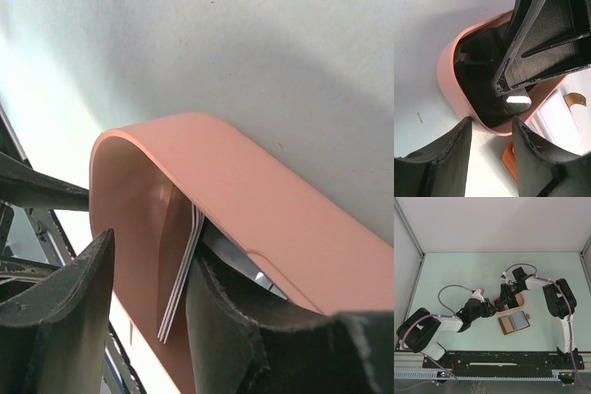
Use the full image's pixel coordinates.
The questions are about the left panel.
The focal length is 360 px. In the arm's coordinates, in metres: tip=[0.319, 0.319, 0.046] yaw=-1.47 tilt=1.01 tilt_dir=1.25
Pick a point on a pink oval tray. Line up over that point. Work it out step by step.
Pink oval tray: pixel (261, 205)
Going straight down, the gripper lands at: (208, 211)
Error right in the picture ≈ 0.047 m
Error up in the picture ≈ 0.038 m
Picture right, in the arm's axes = (cos(yaw), sin(yaw)) = (cos(-1.47), sin(-1.47)) = (0.101, -0.995)
Picture up, in the arm's axes = (-sin(yaw), cos(yaw)) = (0.995, 0.101)
Move = error right × picture right + error up × picture up = 0.047 × (0.101, -0.995) + 0.038 × (0.995, 0.101) = (0.043, -0.043) m
New position = tip + move = (0.319, 0.319) + (0.043, -0.043) = (0.362, 0.276) m
Distance to move = √(0.043² + (-0.043)²) = 0.061 m
Lined up to begin with (within 0.02 m)? 0.061 ≥ 0.02, so no
